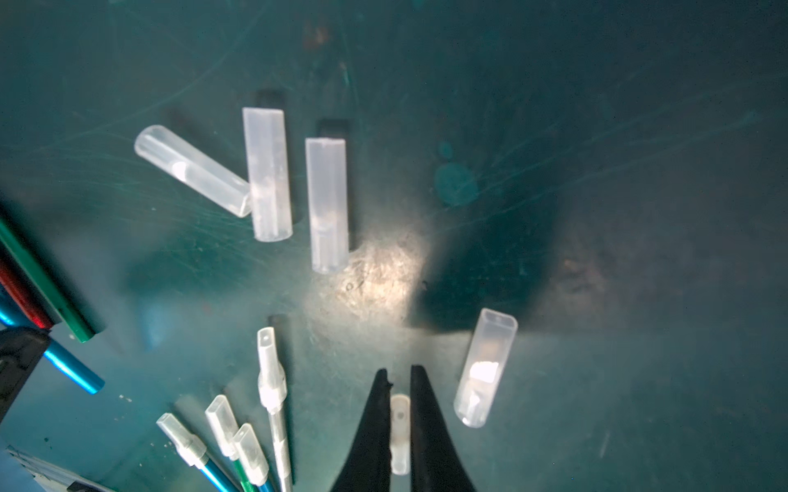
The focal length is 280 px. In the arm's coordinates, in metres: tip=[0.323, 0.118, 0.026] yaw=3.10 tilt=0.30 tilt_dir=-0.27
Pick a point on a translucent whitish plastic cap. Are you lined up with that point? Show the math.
Translucent whitish plastic cap: at (400, 425)
Going straight down, the gripper lands at: (408, 350)
Gap right in the image ≈ 0.002 m
Gap up in the image ≈ -0.016 m
Image right, in the arm's axes = (cos(yaw), sin(yaw)) = (cos(3.10), sin(3.10)) = (-0.999, 0.042)
Image up, in the arm's axes = (-sin(yaw), cos(yaw)) = (-0.042, -0.999)
Move = gap right × image right + gap up × image up = 0.002 × (-0.999, 0.042) + (-0.016) × (-0.042, -0.999) = (-0.001, 0.016) m
Goal = tip + move = (0.323, 0.118) + (-0.001, 0.016) = (0.322, 0.134) m
Length of the move = √((-0.001)² + 0.016²) = 0.016 m
Lined up (within 0.02 m)? 0.016 < 0.02, so yes
